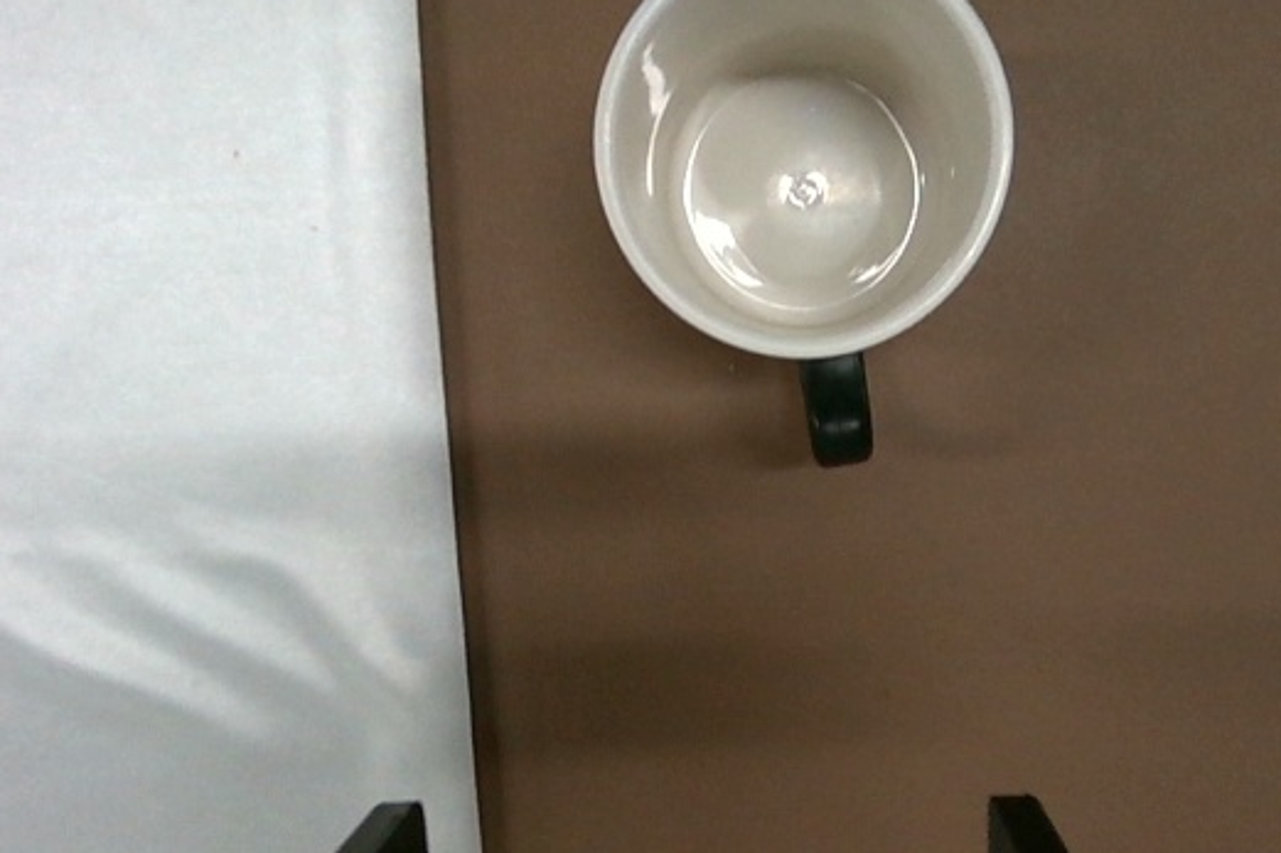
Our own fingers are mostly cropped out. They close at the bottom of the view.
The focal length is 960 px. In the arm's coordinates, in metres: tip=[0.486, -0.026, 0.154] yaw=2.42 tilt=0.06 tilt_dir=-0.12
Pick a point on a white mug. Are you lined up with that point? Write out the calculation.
White mug: pixel (805, 131)
Where the gripper would land: (761, 573)
Offset right in the image ≈ 0.015 m
Offset up in the image ≈ 0.141 m
Image right, in the arm's axes = (cos(yaw), sin(yaw)) = (cos(2.42), sin(2.42)) = (-0.751, 0.661)
Image up, in the arm's axes = (-sin(yaw), cos(yaw)) = (-0.661, -0.751)
Move = offset right × image right + offset up × image up = 0.015 × (-0.751, 0.661) + 0.141 × (-0.661, -0.751) = (-0.104, -0.096) m
New position = tip + move = (0.486, -0.026) + (-0.104, -0.096) = (0.382, -0.122) m
Length of the move = √((-0.104)² + (-0.096)²) = 0.142 m
Lined up (within 0.02 m)? 0.142 ≥ 0.02, so no
